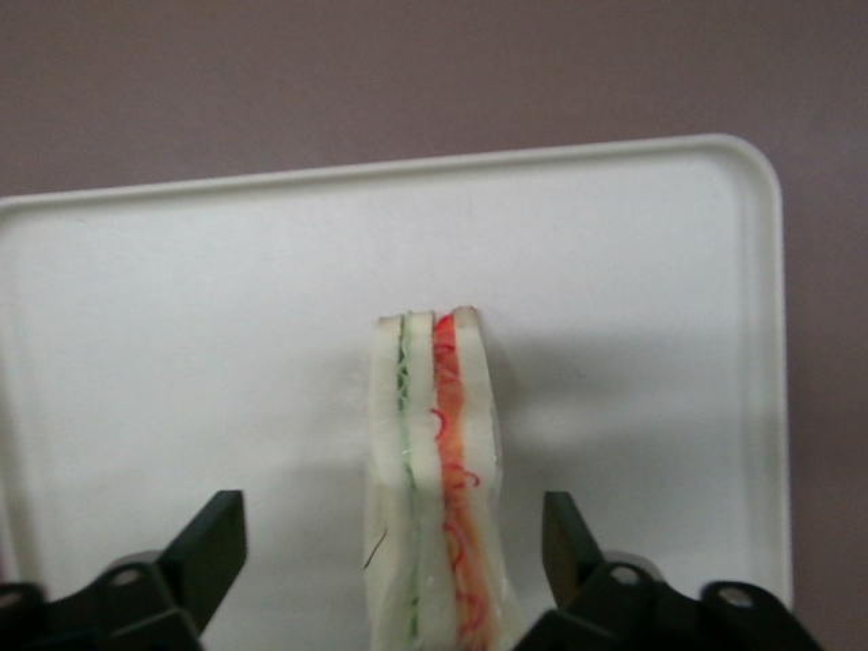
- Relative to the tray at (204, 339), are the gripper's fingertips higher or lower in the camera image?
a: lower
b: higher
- a: lower
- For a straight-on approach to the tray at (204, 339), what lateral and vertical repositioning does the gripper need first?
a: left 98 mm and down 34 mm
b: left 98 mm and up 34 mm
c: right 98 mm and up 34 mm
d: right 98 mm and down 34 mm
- b: left 98 mm and up 34 mm
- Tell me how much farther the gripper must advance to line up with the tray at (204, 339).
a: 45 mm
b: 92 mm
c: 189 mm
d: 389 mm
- b: 92 mm
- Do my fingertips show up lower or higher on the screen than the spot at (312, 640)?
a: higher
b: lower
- a: higher
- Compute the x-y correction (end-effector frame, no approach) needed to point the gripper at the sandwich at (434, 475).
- Right 11 mm and up 4 mm.
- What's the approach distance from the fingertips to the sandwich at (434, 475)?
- 10 mm.
